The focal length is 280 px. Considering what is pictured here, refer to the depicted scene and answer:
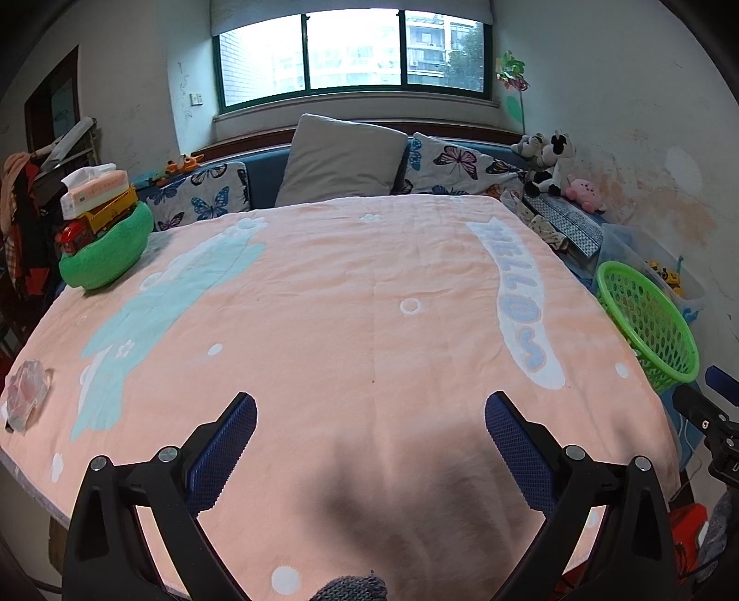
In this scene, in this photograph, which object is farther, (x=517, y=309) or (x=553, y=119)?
(x=553, y=119)

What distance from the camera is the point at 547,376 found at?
0.795ft

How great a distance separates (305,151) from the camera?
107.0cm

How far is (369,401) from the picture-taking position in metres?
0.237

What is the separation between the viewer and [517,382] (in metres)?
0.241

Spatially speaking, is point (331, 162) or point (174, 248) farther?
point (331, 162)

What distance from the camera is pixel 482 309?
1.051ft

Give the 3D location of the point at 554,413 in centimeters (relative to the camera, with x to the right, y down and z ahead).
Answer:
(17.2, 9.1, 21.1)

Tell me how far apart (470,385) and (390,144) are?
45.97 inches

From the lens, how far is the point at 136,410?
220mm

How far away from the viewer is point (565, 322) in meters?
0.297

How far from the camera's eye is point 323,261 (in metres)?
0.408

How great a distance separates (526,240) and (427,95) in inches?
67.96

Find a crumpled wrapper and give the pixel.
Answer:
[26, 393]

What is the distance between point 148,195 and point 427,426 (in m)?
1.638

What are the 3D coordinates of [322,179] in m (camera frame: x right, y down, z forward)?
(-0.193, -0.566, 1.088)

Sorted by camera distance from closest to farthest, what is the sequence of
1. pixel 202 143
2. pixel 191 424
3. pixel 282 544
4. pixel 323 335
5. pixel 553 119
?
pixel 282 544 < pixel 191 424 < pixel 323 335 < pixel 553 119 < pixel 202 143

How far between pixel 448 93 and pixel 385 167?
119.1cm
